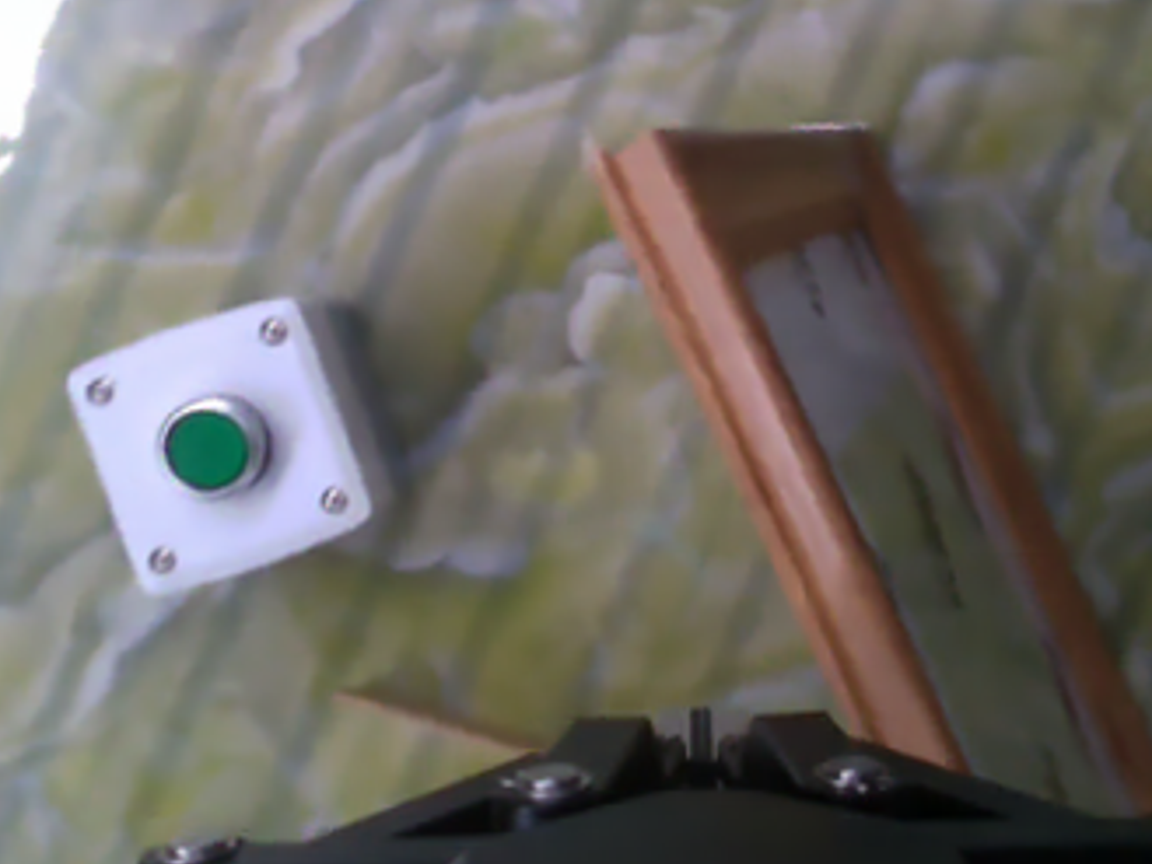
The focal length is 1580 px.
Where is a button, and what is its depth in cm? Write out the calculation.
Pixel: (211, 435)
Edges: (162, 445), (267, 445)
Apparent span = 267 − 162 = 105 px
Actual span ≈ 2.9 cm
Depth = focal length × actual span / apparent span = 1580 × 2.9 / 105 = 43.6 cm
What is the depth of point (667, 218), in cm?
28.5
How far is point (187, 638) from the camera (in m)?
0.533
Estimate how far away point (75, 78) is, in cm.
53.2
